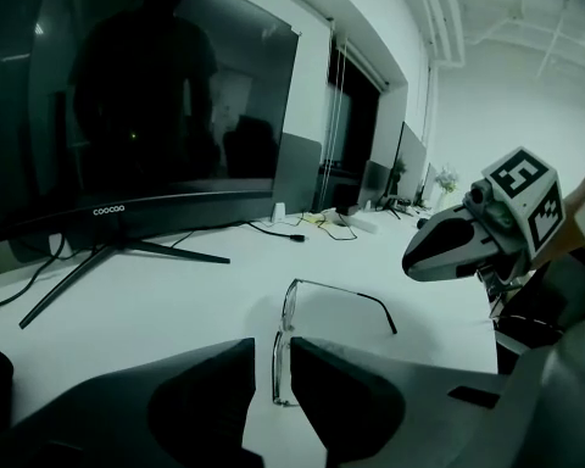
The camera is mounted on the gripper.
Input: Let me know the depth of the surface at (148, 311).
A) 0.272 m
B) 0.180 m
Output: B
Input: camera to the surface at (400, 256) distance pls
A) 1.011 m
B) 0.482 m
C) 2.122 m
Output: B
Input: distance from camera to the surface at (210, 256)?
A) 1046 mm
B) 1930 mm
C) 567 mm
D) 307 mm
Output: D
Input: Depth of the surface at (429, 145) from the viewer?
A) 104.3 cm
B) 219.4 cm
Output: B
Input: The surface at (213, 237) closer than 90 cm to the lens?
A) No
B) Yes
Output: B
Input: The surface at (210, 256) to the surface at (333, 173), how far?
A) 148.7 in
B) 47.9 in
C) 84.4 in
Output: B
